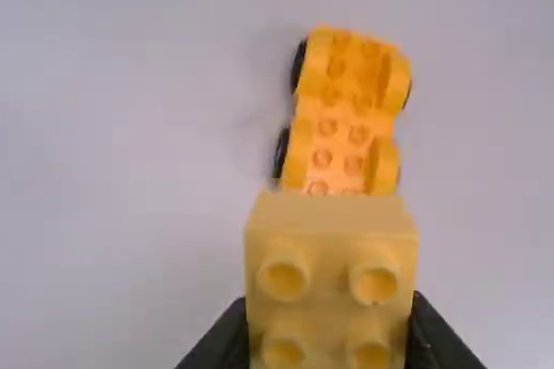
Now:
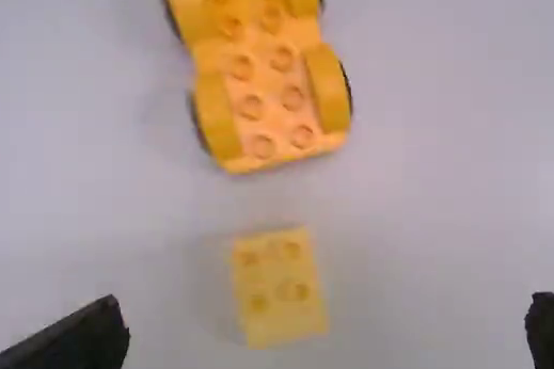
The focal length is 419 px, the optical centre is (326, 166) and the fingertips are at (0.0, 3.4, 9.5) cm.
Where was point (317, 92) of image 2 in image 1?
[376, 170]
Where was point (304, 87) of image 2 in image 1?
[366, 162]
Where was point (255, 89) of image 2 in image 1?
[331, 146]
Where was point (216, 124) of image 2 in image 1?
[297, 158]
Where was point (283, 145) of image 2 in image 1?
[333, 195]
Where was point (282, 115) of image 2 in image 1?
[341, 174]
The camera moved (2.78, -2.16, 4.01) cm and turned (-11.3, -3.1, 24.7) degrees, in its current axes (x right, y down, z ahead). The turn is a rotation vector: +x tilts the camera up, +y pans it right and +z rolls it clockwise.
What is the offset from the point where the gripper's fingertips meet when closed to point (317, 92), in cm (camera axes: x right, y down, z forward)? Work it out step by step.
Same point in image 1: (376, 170)
Lens distortion: small
Without the rotation = (376, 170) rotated by (11.3, 3.1, -24.7) degrees = (379, 62)
Disparity in x = 379 - 317 = 62 px
Pixels from centre = 379 - 326 = 53 px
Depth = (focal length · move right - pixels from centre · move ahead) / disparity = (419 · 2.78 - 53 · 4.01) / 62 = (1164.82 - 212.53) / 62 = 952.29 / 62 = 15.4 cm
Right of the camera = (x - centre x) · depth / focal length = (317 - 326) · 15.4 / 419 = -0.3 cm
Down from the camera = (y - centre y) · depth / focal length = (92 - 166) · 15.4 / 419 = -2.7 cm
Offset = (right, down, depth) - fingertips = (-0.3, -2.7, 15.4) - (0.0, 3.4, 9.5) = (-0.3, -6.1, 5.9) cm
Between the fingers? no
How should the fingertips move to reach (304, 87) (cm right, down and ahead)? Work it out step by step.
Same point in image 1: (366, 162)
Lens distortion: small
Without the rotation = (366, 162) rotated by (11.3, 3.1, -24.7) degrees = (366, 58)
Disparity in x = 366 - 304 = 62 px
Pixels from centre = 366 - 326 = 40 px
Depth = (focal length · move right - pixels from centre · move ahead) / disparity = (419 · 2.78 - 40 · 4.01) / 62 = (1164.82 - 160.4) / 62 = 1004.42 / 62 = 16.2 cm
Right of the camera = (x - centre x) · depth / focal length = (304 - 326) · 16.2 / 419 = -0.9 cm
Down from the camera = (y - centre y) · depth / focal length = (87 - 166) · 16.2 / 419 = -3.1 cm
Offset = (right, down, depth) - fingertips = (-0.9, -3.1, 16.2) - (0.0, 3.4, 9.5) = (-0.9, -6.5, 6.7) cm
Between the fingers? no
